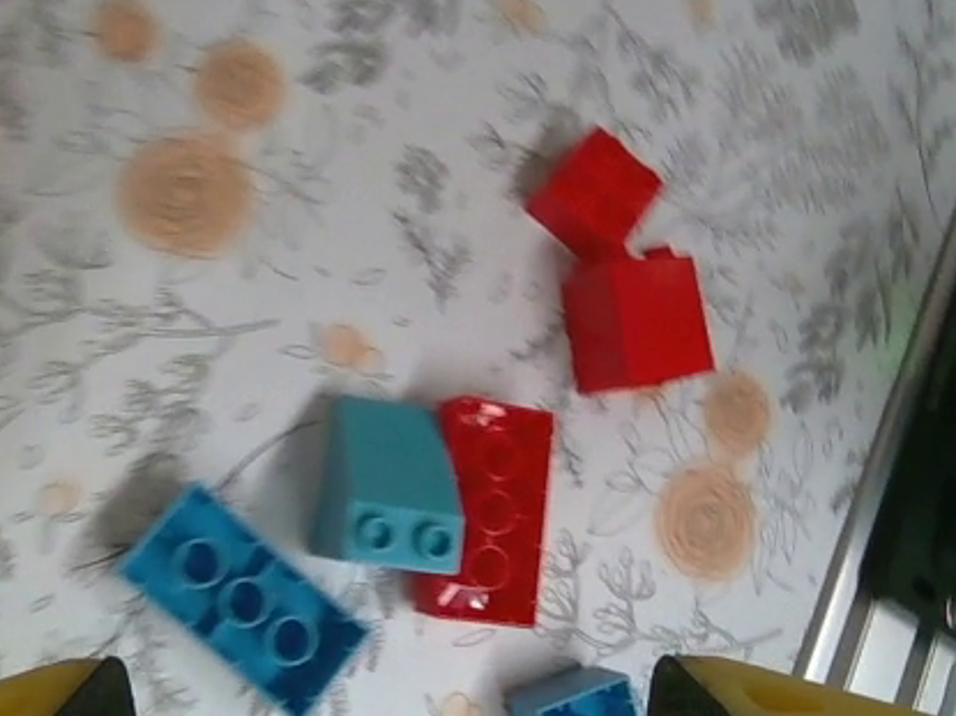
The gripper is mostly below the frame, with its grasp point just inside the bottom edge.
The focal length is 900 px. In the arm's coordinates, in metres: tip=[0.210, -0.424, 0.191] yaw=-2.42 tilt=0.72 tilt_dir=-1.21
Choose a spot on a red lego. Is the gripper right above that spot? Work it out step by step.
Red lego: pixel (496, 440)
Spot straight below the gripper: (221, 620)
Error right in the image ≈ 0.079 m
Error up in the image ≈ 0.049 m
Image right, in the arm's axes = (cos(yaw), sin(yaw)) = (cos(-2.42), sin(-2.42)) = (-0.751, -0.661)
Image up, in the arm's axes = (-sin(yaw), cos(yaw)) = (0.661, -0.751)
Move = error right × image right + error up × image up = 0.079 × (-0.751, -0.661) + 0.049 × (0.661, -0.751) = (-0.027, -0.089) m
Goal = tip + move = (0.210, -0.424) + (-0.027, -0.089) = (0.183, -0.513) m
Distance to move = √((-0.027)² + (-0.089)²) = 0.093 m
Lined up (within 0.02 m)? 0.093 ≥ 0.02, so no
